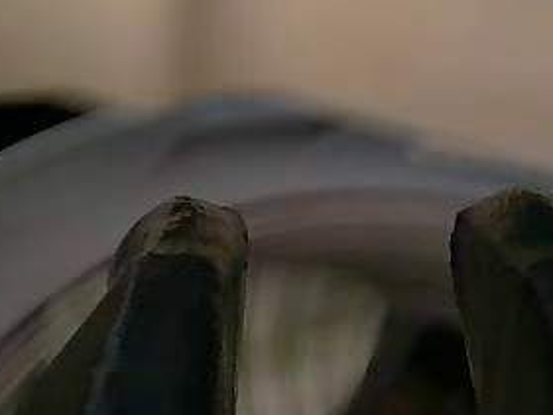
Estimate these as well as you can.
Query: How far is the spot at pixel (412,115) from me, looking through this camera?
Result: It's 237 millimeters away.
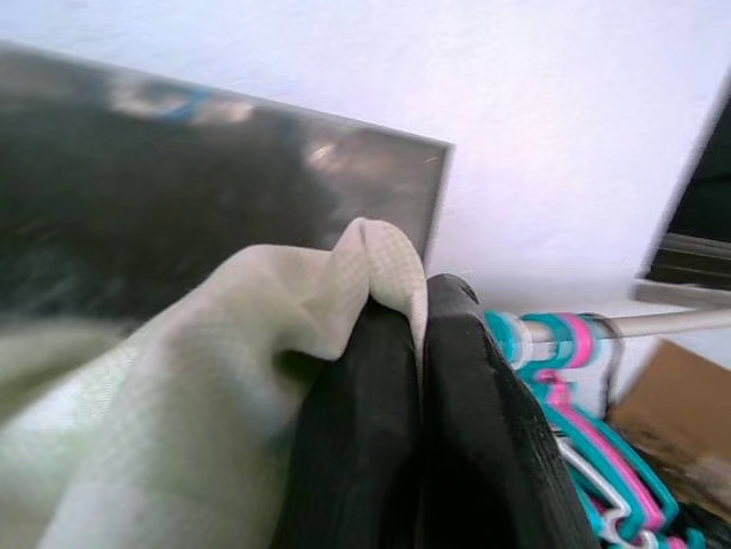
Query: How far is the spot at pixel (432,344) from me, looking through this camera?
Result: It's 67 millimeters away.
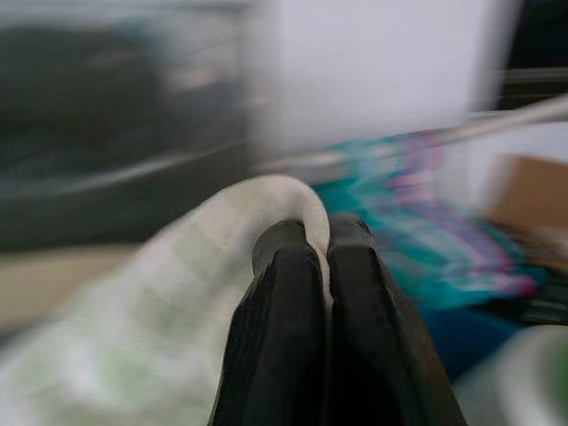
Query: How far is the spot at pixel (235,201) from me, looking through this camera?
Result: It's 94 millimeters away.
